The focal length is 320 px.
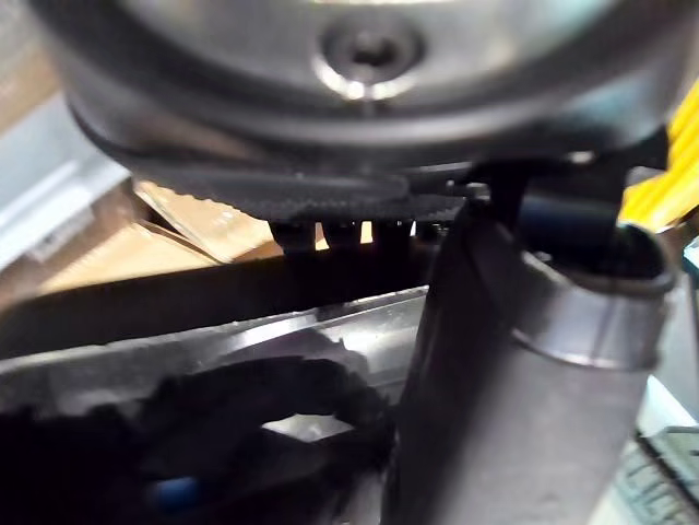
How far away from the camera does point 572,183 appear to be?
0.048 meters

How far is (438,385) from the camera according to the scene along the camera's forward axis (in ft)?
0.203

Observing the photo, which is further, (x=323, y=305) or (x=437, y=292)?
(x=323, y=305)

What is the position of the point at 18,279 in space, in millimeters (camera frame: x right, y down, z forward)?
(-331, -2, 303)

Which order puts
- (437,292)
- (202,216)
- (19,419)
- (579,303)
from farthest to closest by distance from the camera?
(202,216) > (19,419) > (437,292) > (579,303)

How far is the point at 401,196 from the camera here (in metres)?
0.062

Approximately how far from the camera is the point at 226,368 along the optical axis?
0.094 metres

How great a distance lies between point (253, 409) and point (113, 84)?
8.7cm

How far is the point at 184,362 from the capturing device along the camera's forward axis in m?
0.090

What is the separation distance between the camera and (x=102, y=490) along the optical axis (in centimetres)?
9.4

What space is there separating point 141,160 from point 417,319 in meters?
0.076

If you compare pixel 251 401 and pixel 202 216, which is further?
pixel 202 216

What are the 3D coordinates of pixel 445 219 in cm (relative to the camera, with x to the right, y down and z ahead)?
(2.0, -1.5, 8.1)

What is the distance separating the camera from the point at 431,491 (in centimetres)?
6.5

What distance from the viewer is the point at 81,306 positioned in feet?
0.281

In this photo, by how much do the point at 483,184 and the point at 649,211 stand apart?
0.552m

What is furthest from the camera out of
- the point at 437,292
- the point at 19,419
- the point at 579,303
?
the point at 19,419

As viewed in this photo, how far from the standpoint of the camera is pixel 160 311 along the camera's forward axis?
3.37 inches

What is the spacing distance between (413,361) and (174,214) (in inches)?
12.70

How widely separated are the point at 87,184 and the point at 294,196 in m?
0.301

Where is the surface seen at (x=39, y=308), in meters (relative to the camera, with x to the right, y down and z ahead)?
(-0.088, 0.007, 0.086)

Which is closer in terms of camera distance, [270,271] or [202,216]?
[270,271]

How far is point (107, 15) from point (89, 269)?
376 mm
